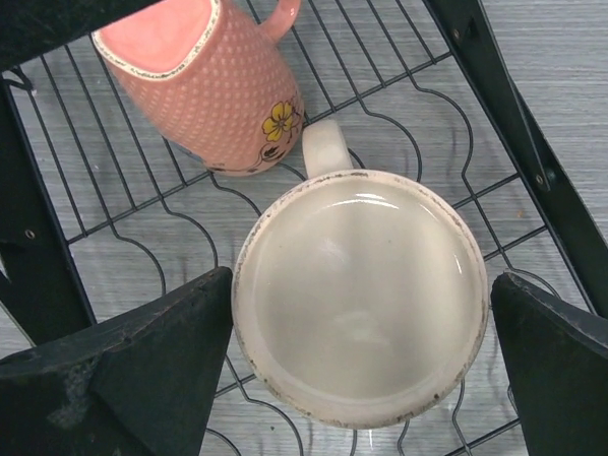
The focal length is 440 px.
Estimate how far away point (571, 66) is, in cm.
30.0
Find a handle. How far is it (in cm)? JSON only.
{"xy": [282, 22], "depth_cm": 25.9}
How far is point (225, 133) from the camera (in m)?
0.22
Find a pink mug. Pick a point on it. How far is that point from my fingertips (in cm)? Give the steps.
Where the fingertips would meet: pixel (361, 282), depth: about 14.9 cm
Pink mug: pixel (194, 61), depth: about 17.6 cm
Forward = object depth - fingertip depth = 17.6 - 14.9 = 2.7 cm
Right of the fingertips: about -6.8 cm
Down from the fingertips: about -8.5 cm
Distance = sqrt(forward^2 + right^2 + down^2) = sqrt(2.7^2 + (-6.8)^2 + (-8.5)^2) = 11.2 cm
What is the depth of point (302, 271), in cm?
12.6
